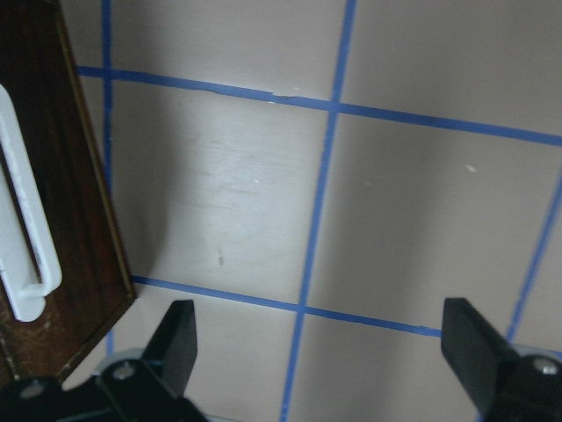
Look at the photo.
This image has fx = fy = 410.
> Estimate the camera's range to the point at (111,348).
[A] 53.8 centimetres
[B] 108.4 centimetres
[A]
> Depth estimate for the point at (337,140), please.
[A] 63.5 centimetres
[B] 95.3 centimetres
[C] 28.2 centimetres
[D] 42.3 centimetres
[D]
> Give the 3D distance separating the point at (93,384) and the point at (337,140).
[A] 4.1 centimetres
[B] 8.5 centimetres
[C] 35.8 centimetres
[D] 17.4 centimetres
[C]
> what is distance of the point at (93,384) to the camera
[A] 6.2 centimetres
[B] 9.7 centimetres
[B]
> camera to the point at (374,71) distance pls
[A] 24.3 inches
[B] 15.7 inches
[B]
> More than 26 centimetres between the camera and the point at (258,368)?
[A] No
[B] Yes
[B]
